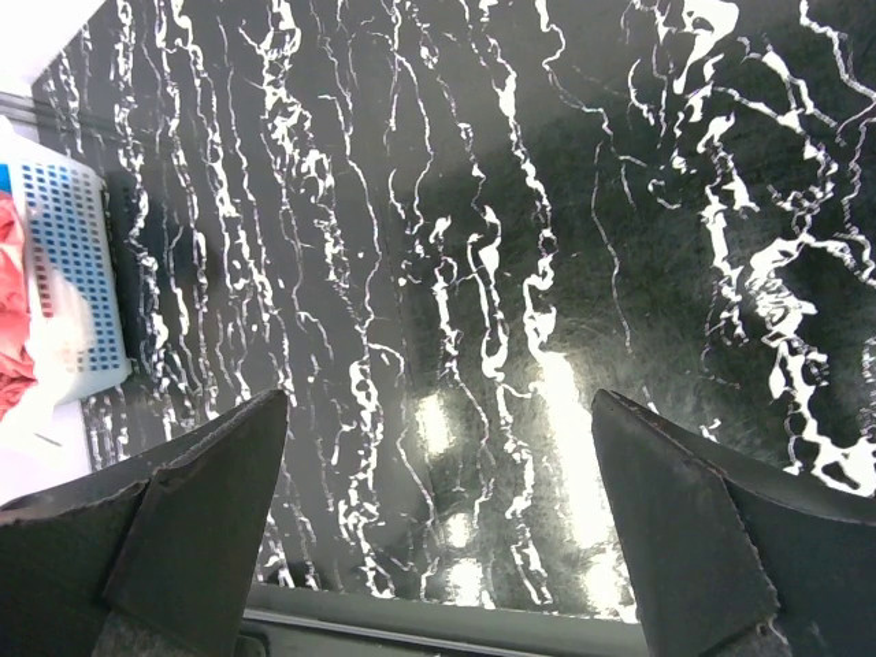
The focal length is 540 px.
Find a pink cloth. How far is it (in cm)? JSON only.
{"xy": [17, 366], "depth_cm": 58.6}
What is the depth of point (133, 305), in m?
0.653
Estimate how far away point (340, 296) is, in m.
0.462
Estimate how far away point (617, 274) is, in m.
0.332
